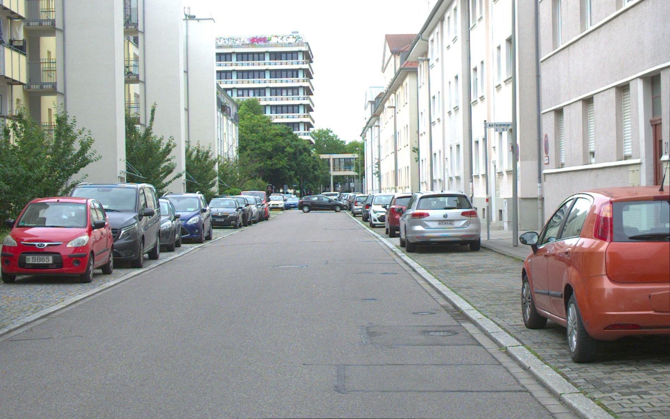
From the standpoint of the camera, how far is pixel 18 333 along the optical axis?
14348 millimetres

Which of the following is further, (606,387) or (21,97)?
(21,97)

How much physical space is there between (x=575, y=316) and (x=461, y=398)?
6.47 ft

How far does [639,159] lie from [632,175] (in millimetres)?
491

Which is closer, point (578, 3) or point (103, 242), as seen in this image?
point (103, 242)

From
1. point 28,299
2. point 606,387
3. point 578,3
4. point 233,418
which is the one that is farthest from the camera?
point 578,3

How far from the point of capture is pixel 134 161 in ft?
177

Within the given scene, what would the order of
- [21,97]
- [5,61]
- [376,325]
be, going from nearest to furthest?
[376,325], [5,61], [21,97]

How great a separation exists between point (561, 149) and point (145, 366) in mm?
22285

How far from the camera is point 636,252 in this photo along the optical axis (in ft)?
31.7

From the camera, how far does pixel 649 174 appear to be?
22.6 m

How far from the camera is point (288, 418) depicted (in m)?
8.22

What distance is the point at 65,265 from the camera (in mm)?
21180

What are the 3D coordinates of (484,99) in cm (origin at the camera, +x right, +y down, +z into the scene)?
(641, -443, 5054)

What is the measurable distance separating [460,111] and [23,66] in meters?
20.5

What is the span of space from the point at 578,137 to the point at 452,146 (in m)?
31.6

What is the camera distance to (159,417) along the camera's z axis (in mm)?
8246

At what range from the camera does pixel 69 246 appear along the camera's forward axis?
21154 millimetres

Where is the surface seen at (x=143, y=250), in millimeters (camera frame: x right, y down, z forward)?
(-4053, 964, 25586)

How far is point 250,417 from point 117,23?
45.9 meters

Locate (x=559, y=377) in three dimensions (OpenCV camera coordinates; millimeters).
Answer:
(1839, 1390, 9690)

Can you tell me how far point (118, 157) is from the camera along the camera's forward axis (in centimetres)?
5232

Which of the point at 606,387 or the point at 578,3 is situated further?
the point at 578,3
